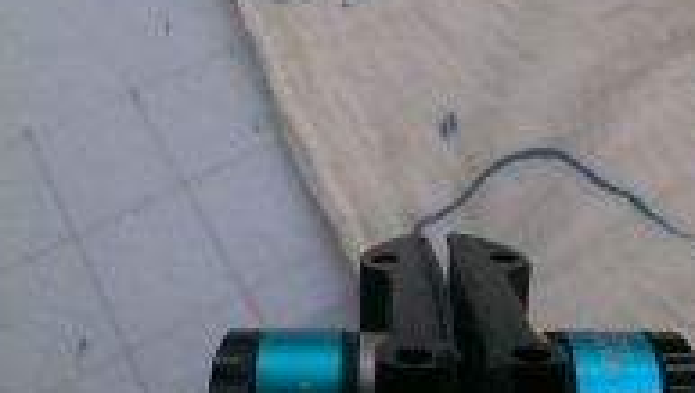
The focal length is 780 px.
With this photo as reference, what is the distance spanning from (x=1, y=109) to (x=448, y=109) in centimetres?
8.2

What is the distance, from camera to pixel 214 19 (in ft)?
0.519

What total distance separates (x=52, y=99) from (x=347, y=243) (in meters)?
0.064

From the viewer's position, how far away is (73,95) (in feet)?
0.486

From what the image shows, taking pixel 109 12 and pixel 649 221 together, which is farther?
pixel 109 12

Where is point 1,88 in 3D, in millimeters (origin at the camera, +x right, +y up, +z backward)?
(-65, 20, -150)

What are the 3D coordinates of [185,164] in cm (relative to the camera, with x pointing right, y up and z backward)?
(-2.8, 0.5, -13.8)

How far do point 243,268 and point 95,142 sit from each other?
0.127 feet

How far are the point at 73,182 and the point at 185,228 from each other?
0.91 inches

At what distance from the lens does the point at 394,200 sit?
0.132 meters

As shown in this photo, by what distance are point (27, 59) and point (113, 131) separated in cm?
2.7

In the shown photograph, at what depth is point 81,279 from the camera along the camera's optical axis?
126mm

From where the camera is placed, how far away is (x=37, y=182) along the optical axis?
137mm

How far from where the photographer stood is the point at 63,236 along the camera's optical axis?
0.131m

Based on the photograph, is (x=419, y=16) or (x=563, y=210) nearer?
(x=563, y=210)

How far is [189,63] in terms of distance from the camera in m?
0.152

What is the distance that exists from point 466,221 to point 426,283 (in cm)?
3.8

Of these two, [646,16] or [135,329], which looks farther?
[646,16]

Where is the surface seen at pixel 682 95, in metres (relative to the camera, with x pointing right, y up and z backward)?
(0.061, 0.018, -0.142)

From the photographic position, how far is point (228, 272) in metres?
0.125

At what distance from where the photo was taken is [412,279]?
9.2 cm
